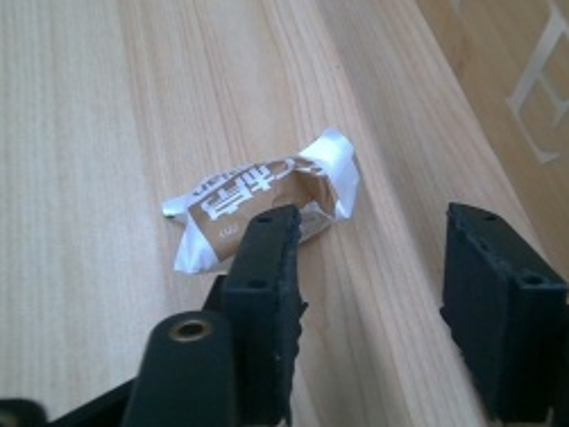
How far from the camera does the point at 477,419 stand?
119 millimetres

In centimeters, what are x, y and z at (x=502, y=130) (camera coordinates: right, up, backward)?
(6.7, 2.6, -14.6)

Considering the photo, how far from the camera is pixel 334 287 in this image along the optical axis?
13.8 cm

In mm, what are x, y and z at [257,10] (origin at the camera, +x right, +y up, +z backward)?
(-10, 78, -190)

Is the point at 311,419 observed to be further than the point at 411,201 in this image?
No

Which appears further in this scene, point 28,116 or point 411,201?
point 28,116

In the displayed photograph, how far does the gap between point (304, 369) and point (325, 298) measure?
0.020 meters

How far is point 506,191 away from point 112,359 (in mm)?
123

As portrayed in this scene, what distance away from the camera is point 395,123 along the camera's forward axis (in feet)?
0.529

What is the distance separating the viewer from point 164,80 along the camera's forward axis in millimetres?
177

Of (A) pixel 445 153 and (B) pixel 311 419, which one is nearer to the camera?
(B) pixel 311 419

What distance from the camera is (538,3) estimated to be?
4.52 inches

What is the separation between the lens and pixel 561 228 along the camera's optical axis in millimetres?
127

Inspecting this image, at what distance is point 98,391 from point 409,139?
11.5 cm

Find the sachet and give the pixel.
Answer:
[264,210]

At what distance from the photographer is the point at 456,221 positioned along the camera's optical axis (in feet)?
0.302

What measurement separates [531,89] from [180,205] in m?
0.105

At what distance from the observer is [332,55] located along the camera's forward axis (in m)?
0.177
